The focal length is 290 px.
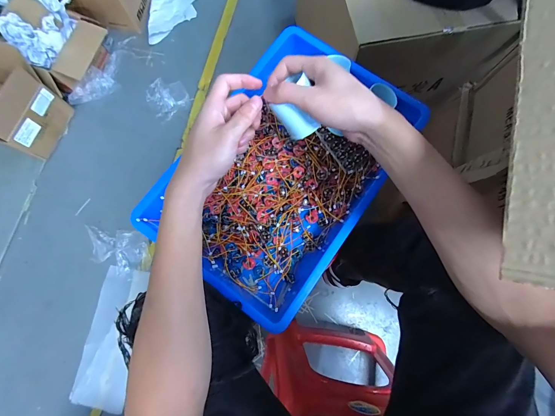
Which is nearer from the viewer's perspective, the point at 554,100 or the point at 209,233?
the point at 554,100

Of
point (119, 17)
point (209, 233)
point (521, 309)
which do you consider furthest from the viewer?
point (119, 17)

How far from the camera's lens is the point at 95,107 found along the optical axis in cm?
105.1

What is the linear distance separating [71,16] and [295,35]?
890 mm

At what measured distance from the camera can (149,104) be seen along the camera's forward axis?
106.3 cm

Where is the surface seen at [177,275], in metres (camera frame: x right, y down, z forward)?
(-0.100, 0.068, 0.287)

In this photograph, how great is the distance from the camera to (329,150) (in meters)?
0.492

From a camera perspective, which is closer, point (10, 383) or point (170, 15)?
point (10, 383)

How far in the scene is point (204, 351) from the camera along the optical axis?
293 millimetres

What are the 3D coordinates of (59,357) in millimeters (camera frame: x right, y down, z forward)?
(-728, 500, 958)

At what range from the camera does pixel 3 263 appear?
0.956 meters

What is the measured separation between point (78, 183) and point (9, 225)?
28.8 cm

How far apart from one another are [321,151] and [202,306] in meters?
0.326

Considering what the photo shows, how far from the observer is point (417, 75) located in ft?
2.452

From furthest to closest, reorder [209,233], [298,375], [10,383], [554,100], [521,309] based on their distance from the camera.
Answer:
[10,383]
[298,375]
[209,233]
[521,309]
[554,100]

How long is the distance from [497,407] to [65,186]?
4.001 feet

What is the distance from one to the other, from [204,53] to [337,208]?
972mm

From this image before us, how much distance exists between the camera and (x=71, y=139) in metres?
1.025

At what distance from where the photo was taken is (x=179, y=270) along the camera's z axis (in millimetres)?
288

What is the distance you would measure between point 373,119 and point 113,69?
112.3cm

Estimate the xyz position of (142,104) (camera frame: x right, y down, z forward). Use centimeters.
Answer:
(-50.5, -38.6, 107.1)

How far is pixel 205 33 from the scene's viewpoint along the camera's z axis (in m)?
1.133

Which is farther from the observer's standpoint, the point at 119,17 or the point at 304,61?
the point at 119,17
